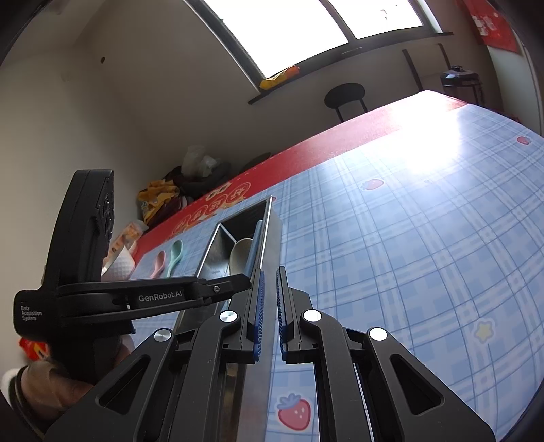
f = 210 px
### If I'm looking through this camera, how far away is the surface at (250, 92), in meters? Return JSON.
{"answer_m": 1.06}

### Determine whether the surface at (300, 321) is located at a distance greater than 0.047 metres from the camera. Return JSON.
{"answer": true}

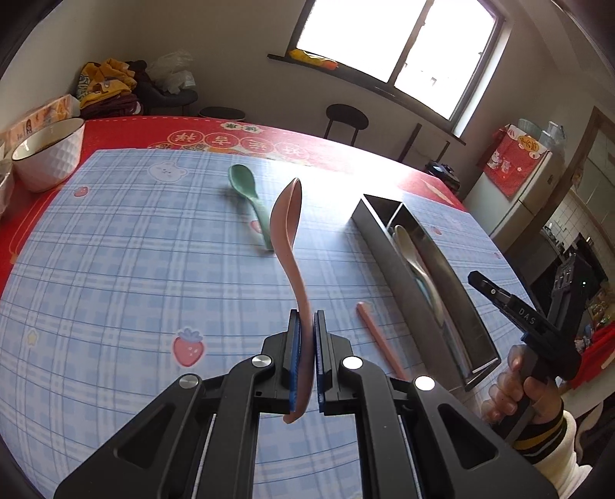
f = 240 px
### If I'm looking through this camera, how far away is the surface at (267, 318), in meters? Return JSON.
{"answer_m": 0.19}

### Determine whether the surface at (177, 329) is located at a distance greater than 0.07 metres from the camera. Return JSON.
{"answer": true}

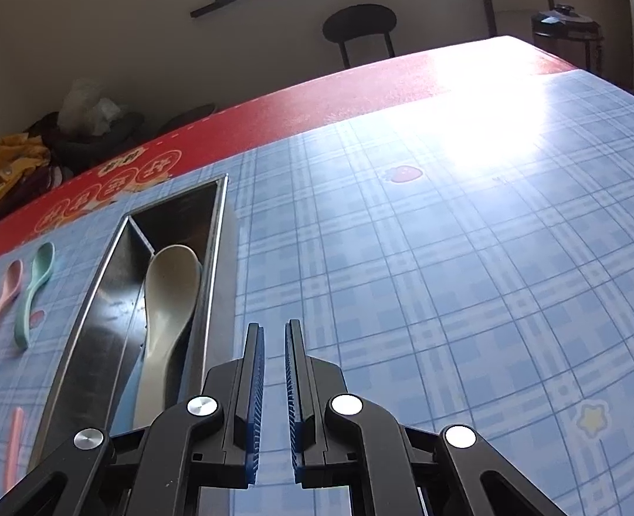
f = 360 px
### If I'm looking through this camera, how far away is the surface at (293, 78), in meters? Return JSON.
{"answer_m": 1.15}

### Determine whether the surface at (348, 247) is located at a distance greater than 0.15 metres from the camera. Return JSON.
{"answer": true}

